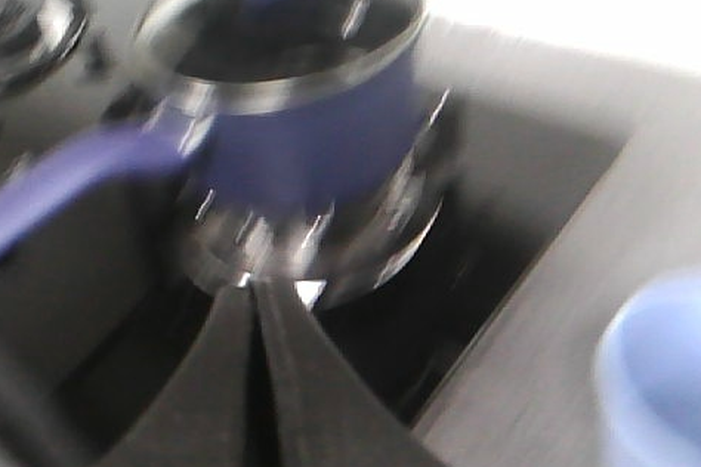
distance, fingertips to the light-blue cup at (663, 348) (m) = 0.242
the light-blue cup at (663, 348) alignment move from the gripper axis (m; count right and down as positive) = [0.162, 0.109]
